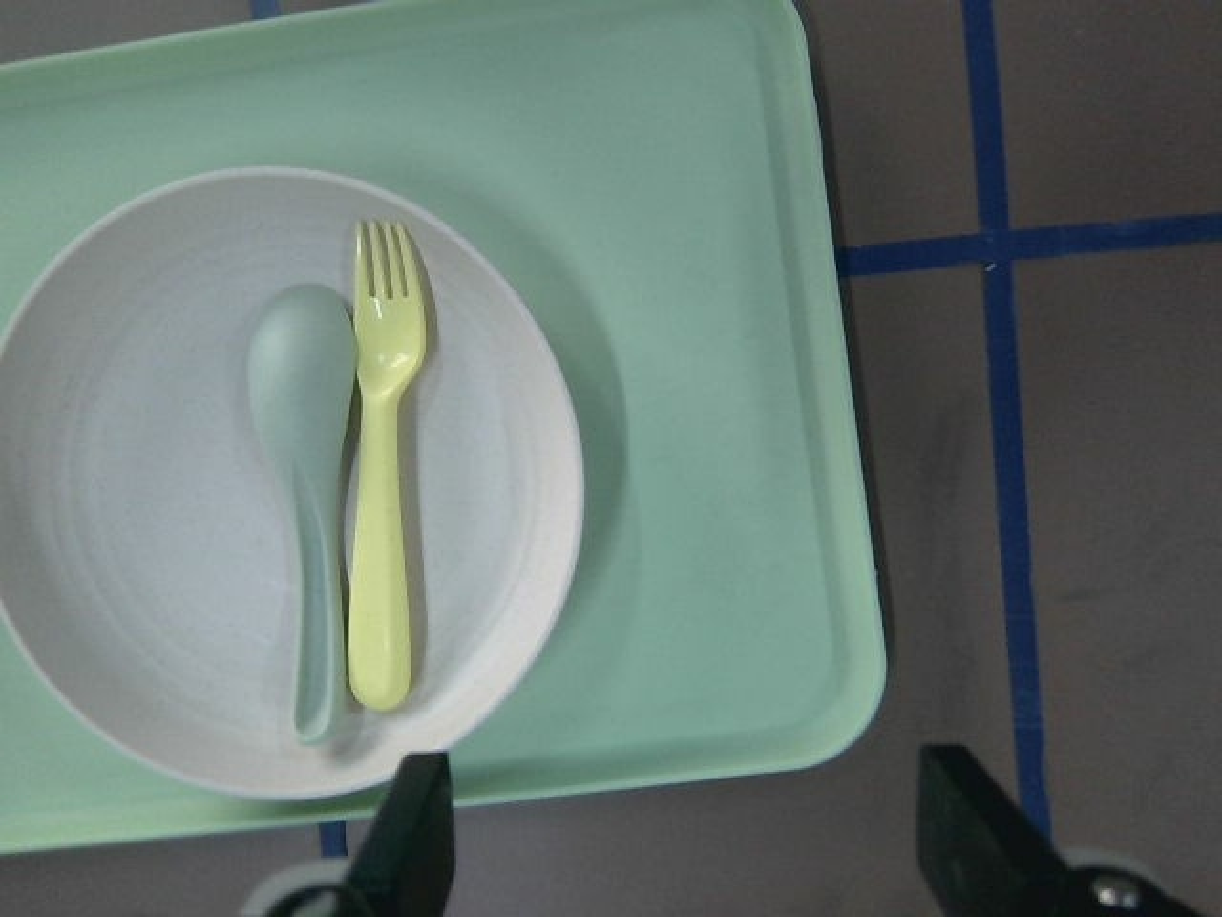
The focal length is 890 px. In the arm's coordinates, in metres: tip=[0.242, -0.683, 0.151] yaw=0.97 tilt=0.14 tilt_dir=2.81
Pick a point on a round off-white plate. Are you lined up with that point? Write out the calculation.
Round off-white plate: at (149, 562)
Going straight down, the gripper lands at: (671, 645)
Error right in the image ≈ -0.178 m
Error up in the image ≈ 0.032 m
Image right, in the arm's axes = (cos(yaw), sin(yaw)) = (cos(0.97), sin(0.97)) = (0.565, 0.825)
Image up, in the arm's axes = (-sin(yaw), cos(yaw)) = (-0.825, 0.565)
Move = error right × image right + error up × image up = -0.178 × (0.565, 0.825) + 0.032 × (-0.825, 0.565) = (-0.127, -0.129) m
Target = tip + move = (0.242, -0.683) + (-0.127, -0.129) = (0.115, -0.812) m
Distance to move = √((-0.127)² + (-0.129)²) = 0.181 m
Lined up (within 0.02 m)? 0.181 ≥ 0.02, so no
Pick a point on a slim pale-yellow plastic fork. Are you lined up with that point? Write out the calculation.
Slim pale-yellow plastic fork: at (388, 304)
Going straight down, the gripper lands at: (671, 645)
Error right in the image ≈ -0.089 m
Error up in the image ≈ 0.115 m
Image right, in the arm's axes = (cos(yaw), sin(yaw)) = (cos(0.97), sin(0.97)) = (0.565, 0.825)
Image up, in the arm's axes = (-sin(yaw), cos(yaw)) = (-0.825, 0.565)
Move = error right × image right + error up × image up = -0.089 × (0.565, 0.825) + 0.115 × (-0.825, 0.565) = (-0.145, -0.008) m
Target = tip + move = (0.242, -0.683) + (-0.145, -0.008) = (0.097, -0.691) m
Distance to move = √((-0.145)² + (-0.008)²) = 0.145 m
Lined up (within 0.02 m)? 0.145 ≥ 0.02, so no
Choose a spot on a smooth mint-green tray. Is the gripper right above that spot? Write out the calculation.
Smooth mint-green tray: at (621, 148)
Going straight down, the gripper lands at: (671, 645)
Error right in the image ≈ -0.012 m
Error up in the image ≈ 0.168 m
Image right, in the arm's axes = (cos(yaw), sin(yaw)) = (cos(0.97), sin(0.97)) = (0.565, 0.825)
Image up, in the arm's axes = (-sin(yaw), cos(yaw)) = (-0.825, 0.565)
Move = error right × image right + error up × image up = -0.012 × (0.565, 0.825) + 0.168 × (-0.825, 0.565) = (-0.145, 0.085) m
Target = tip + move = (0.242, -0.683) + (-0.145, 0.085) = (0.097, -0.598) m
Distance to move = √((-0.145)² + 0.085²) = 0.168 m
Lined up (within 0.02 m)? 0.168 ≥ 0.02, so no
